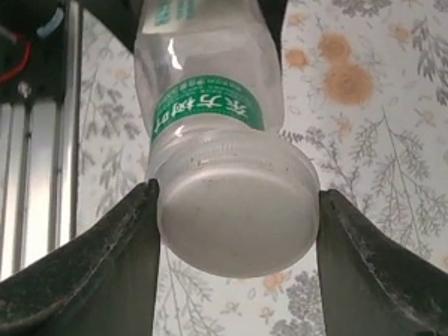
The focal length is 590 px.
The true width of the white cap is 3.6 cm.
